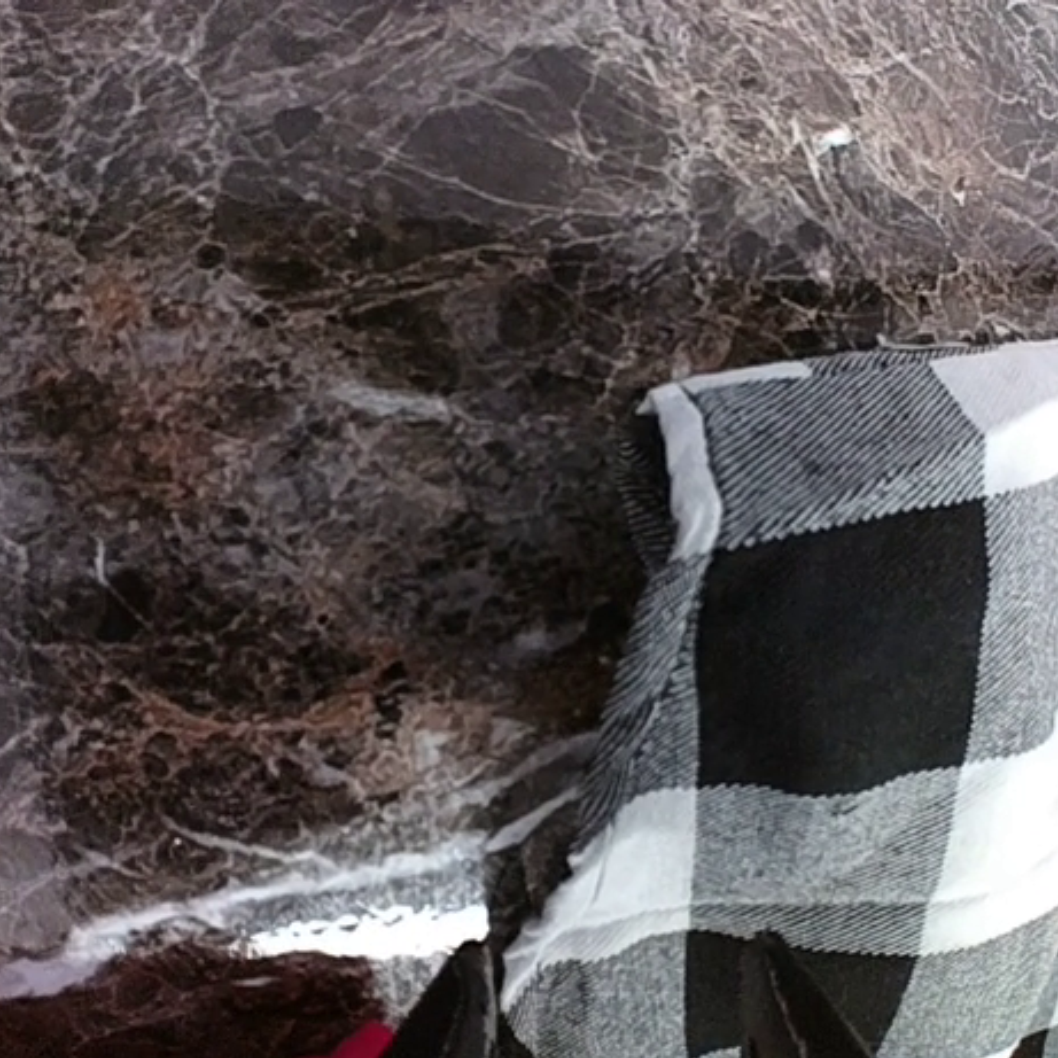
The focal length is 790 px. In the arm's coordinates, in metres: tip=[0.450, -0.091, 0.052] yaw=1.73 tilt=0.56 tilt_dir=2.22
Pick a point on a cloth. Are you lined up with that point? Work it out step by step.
Cloth: at (981, 694)
Spot straight below the gripper: (553, 895)
Error right in the picture ≈ 0.053 m
Error up in the picture ≈ 0.031 m
Picture right, in the arm's axes = (cos(yaw), sin(yaw)) = (cos(1.73), sin(1.73)) = (-0.159, 0.987)
Picture up, in the arm's axes = (-sin(yaw), cos(yaw)) = (-0.987, -0.159)
Move = error right * picture right + error up * picture up = 0.053 * (-0.159, 0.987) + 0.031 * (-0.987, -0.159) = (-0.039, 0.047) m
Target = tip + move = (0.450, -0.091) + (-0.039, 0.047) = (0.411, -0.044) m
Length of the move = sqrt((-0.039)^2 + 0.047^2) = 0.061 m
Lined up (within 0.02 m)? 0.061 >= 0.02, so no
